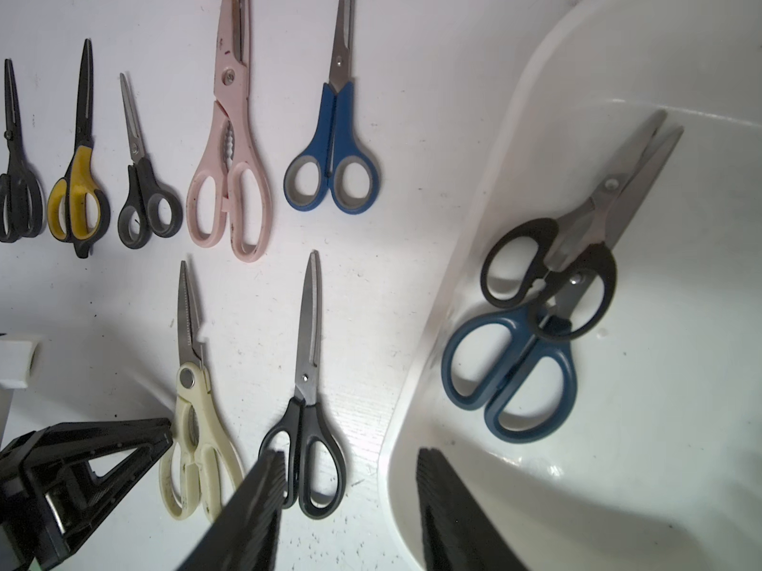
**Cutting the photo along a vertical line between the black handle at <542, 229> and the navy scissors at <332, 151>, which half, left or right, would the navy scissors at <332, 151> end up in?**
Left

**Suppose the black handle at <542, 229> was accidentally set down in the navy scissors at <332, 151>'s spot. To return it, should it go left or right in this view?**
Right

